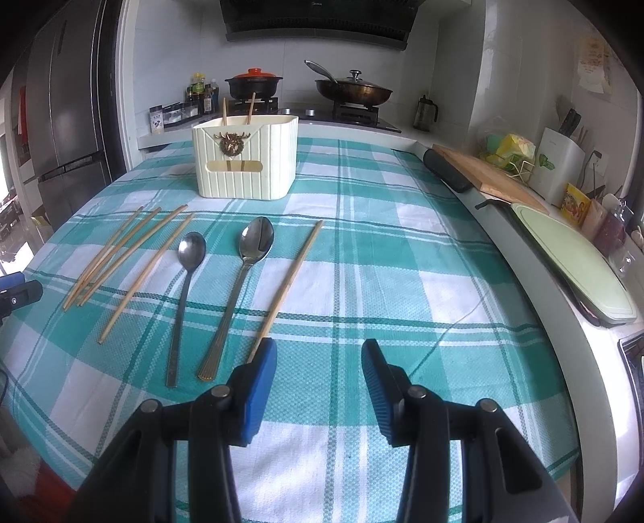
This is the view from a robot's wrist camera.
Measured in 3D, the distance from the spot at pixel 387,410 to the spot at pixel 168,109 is 113.7 centimetres.
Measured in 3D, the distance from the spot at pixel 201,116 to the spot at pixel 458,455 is 139.3 centimetres.
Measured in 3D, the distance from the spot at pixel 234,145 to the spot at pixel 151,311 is 25.4 centimetres.
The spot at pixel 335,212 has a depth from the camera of 35.9 centimetres.
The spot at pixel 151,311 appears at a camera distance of 20.1 centimetres.
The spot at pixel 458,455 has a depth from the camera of 12.7 centimetres.
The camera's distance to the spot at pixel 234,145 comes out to 30.8 centimetres.
